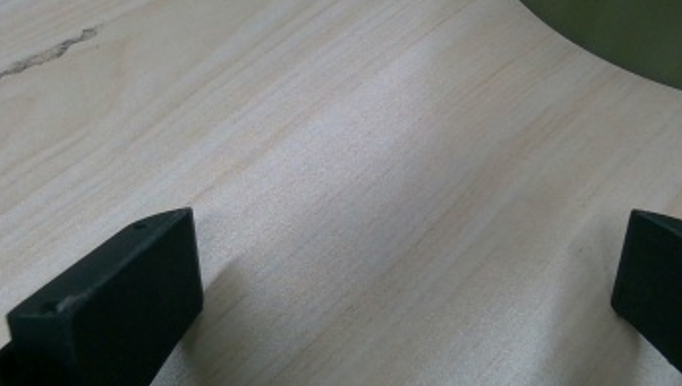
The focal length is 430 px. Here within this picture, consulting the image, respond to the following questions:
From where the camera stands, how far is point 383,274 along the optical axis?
0.100m

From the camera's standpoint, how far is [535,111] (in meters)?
0.119

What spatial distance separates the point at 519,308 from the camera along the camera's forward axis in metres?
0.095

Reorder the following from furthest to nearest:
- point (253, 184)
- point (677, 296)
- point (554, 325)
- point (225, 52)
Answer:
point (225, 52)
point (253, 184)
point (554, 325)
point (677, 296)

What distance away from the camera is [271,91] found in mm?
127

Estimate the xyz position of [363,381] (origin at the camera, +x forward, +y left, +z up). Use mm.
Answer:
(90, -5, -40)

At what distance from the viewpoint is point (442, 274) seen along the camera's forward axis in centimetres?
10.0

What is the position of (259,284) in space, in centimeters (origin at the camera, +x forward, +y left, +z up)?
(10.1, 1.9, -2.1)

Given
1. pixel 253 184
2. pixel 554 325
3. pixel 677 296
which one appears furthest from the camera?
pixel 253 184

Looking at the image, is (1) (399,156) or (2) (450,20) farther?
(2) (450,20)

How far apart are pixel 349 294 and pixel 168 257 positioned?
41 mm

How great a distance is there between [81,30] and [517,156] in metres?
0.140

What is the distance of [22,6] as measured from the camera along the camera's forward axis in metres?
0.148

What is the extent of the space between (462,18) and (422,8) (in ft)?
0.044

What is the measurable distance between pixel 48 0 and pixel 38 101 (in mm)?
43

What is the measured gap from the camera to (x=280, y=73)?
0.426ft

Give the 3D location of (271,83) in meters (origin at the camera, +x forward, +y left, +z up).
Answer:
(0.128, 0.020, 0.032)

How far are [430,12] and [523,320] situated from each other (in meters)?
0.099

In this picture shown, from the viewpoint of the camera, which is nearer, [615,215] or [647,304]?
[647,304]

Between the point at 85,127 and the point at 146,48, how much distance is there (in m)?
0.031

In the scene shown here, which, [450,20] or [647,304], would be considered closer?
[647,304]

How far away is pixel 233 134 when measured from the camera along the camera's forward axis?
0.121m

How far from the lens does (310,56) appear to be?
5.20 inches
